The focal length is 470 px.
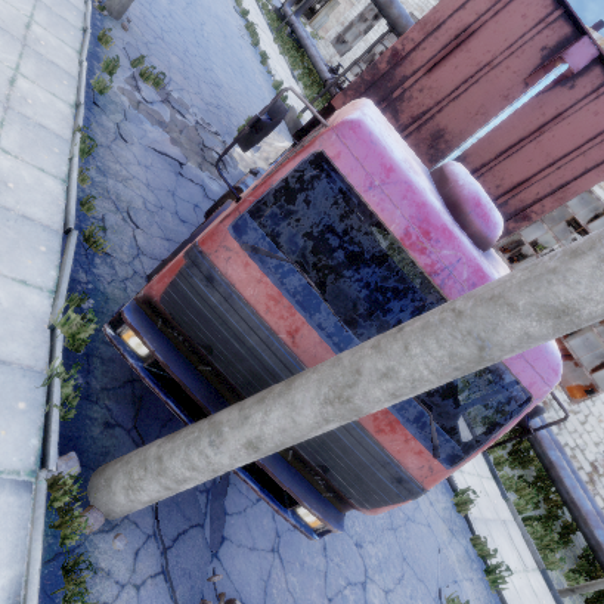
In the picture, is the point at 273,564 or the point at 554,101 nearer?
the point at 273,564

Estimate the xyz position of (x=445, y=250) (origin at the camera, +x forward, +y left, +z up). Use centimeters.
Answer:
(375, -107, 41)

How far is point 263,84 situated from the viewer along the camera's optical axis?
18683 mm

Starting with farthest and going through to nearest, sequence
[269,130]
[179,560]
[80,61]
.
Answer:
[80,61], [179,560], [269,130]

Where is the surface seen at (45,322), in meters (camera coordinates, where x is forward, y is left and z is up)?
(4.78, 2.75, -0.22)

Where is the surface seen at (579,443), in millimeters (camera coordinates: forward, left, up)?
(18232, -9484, -4817)

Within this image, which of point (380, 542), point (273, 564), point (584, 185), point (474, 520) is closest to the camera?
point (273, 564)

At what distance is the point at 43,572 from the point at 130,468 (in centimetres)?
96

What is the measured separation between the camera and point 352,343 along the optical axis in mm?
3920

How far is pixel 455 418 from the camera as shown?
4791 millimetres

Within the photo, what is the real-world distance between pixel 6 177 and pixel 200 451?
4.31 meters

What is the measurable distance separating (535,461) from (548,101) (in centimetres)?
1349

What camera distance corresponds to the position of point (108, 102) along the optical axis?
26.8 feet

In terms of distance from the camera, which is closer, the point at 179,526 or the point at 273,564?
the point at 179,526

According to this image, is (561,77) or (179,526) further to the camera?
(561,77)

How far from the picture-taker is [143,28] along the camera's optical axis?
1178cm

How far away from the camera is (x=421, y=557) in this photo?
8299 mm

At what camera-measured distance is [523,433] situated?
467 centimetres

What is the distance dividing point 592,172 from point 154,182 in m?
6.53

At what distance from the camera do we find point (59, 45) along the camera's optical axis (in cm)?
799

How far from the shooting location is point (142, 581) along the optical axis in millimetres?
4278

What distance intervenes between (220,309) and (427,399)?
2696mm

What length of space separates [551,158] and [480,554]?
749 cm
